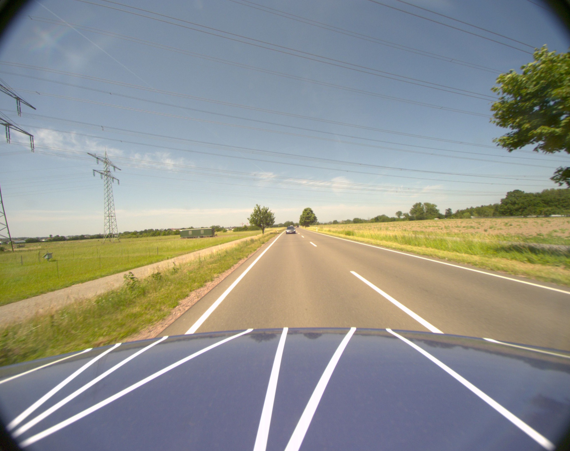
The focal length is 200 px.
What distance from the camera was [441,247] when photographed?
10894 millimetres

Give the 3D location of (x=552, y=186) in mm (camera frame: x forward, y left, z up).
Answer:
(6514, -8684, 1331)

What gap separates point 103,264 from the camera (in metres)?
17.6

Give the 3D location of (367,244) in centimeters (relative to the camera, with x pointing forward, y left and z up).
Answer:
(1521, -619, -130)

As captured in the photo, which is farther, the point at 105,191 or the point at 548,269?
the point at 105,191

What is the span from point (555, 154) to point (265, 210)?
38421 millimetres

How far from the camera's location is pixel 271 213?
42.6 metres

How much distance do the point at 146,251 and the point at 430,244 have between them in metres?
31.1

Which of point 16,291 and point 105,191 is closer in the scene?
point 16,291

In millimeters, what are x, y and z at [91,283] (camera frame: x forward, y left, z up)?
(11098, 10794, -3059)

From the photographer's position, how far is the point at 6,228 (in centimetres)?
3839

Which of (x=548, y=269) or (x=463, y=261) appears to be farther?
(x=463, y=261)

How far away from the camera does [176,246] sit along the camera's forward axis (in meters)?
31.3

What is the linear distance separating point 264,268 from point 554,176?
1056 centimetres

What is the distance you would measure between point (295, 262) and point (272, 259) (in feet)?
5.22

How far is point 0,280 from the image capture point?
12758 millimetres

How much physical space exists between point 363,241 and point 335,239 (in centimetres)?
485

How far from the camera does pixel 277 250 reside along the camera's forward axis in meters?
13.5

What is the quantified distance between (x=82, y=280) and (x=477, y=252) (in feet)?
68.4

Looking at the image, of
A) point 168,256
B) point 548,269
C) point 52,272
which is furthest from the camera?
point 168,256

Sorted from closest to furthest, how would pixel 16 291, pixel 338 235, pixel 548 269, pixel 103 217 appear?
pixel 548 269, pixel 16 291, pixel 338 235, pixel 103 217

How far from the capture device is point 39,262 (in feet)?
71.9

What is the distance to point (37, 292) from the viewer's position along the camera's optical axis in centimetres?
954
